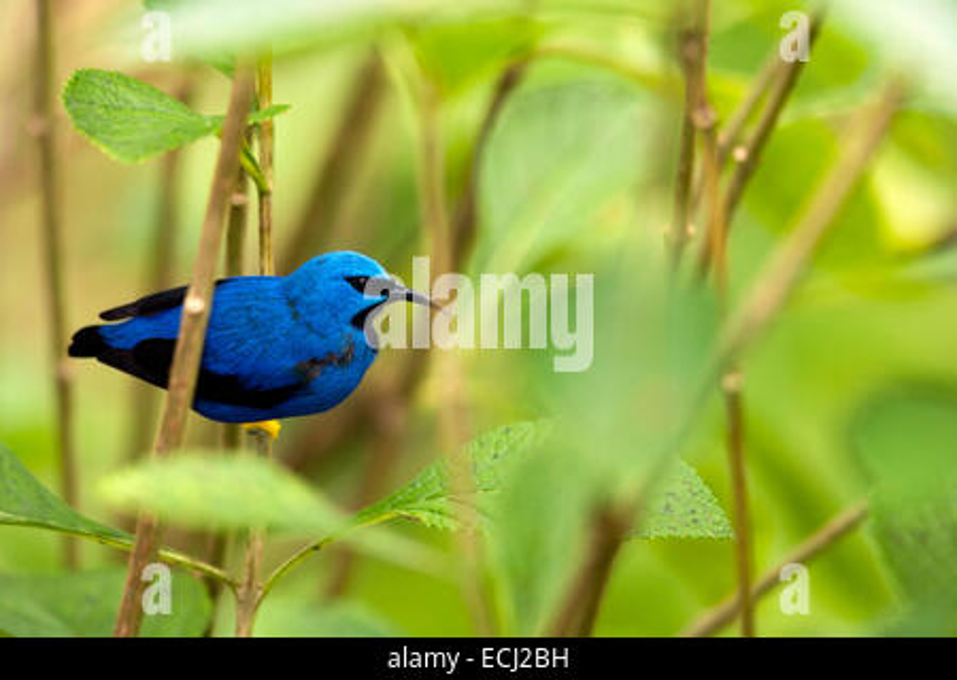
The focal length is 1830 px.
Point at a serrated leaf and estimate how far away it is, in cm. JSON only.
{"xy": [509, 445], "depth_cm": 51.4}
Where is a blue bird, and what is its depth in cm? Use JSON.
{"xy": [260, 338], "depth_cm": 52.1}
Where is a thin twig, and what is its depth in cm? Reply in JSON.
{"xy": [258, 436], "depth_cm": 53.5}
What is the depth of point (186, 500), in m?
0.402
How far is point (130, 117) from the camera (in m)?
0.505
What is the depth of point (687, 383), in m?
0.374
